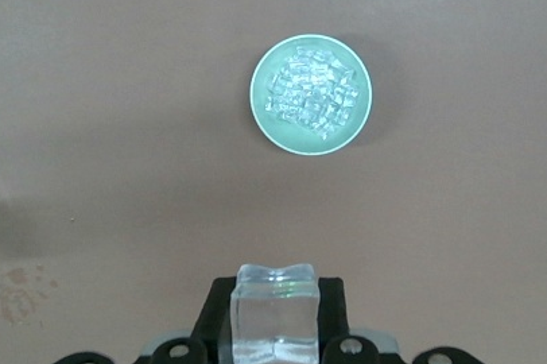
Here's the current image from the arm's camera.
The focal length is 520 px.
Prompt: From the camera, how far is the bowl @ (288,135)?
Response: 0.600 m

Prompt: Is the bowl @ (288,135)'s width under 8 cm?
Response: no

